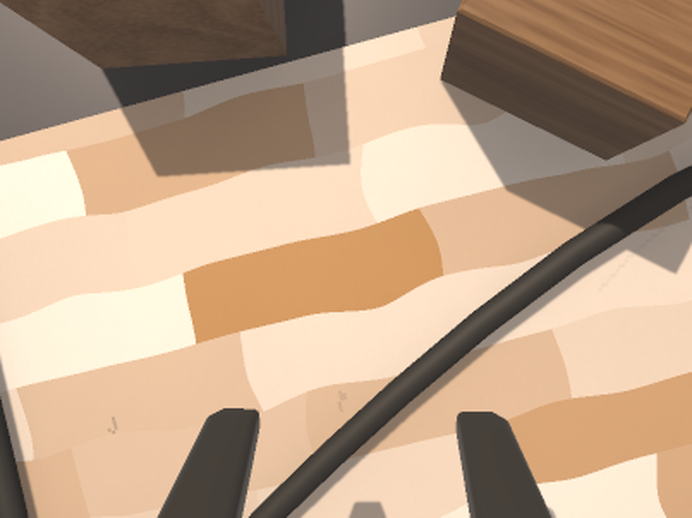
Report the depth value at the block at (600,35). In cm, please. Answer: 9.1 centimetres.
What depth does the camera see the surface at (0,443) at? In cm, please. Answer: 13.0 centimetres.
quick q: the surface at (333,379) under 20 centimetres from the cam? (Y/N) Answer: Y.
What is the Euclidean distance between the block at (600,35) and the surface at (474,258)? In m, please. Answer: 0.049 metres.
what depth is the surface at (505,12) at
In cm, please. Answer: 9.2 centimetres.
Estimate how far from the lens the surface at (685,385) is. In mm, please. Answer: 125 millimetres.
